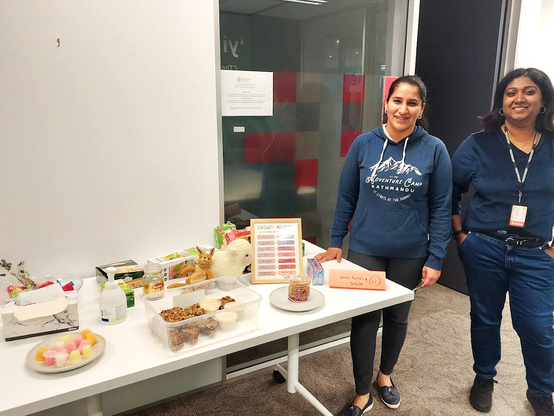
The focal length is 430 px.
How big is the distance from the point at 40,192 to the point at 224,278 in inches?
31.9

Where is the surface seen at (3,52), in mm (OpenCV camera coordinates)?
(-985, -561, 1570)

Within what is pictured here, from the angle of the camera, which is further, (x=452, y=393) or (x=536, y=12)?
(x=536, y=12)

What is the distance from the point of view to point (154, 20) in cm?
183

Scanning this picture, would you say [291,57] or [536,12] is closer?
[291,57]

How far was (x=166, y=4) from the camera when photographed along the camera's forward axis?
1.84m

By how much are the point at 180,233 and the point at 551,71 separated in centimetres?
406

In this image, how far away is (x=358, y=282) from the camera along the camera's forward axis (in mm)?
1751

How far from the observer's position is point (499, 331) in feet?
6.96

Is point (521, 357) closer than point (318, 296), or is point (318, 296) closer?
point (318, 296)

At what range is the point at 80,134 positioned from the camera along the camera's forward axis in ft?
5.76

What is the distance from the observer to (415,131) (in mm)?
1884

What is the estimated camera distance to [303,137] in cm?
244

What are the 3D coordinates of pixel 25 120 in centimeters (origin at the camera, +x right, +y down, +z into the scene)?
(-95, -33, 165)

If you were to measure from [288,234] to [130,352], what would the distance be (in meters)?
0.80

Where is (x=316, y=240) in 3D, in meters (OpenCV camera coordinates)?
(0.24, 0.20, 2.65)

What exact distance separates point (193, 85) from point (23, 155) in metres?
0.76

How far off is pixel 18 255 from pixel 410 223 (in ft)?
5.30

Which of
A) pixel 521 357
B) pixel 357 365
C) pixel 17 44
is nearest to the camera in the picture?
pixel 17 44

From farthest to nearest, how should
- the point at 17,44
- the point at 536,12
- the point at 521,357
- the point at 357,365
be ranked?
the point at 536,12 → the point at 521,357 → the point at 357,365 → the point at 17,44

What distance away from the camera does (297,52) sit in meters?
2.30

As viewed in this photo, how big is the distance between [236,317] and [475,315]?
4.47 ft

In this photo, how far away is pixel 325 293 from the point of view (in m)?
1.72
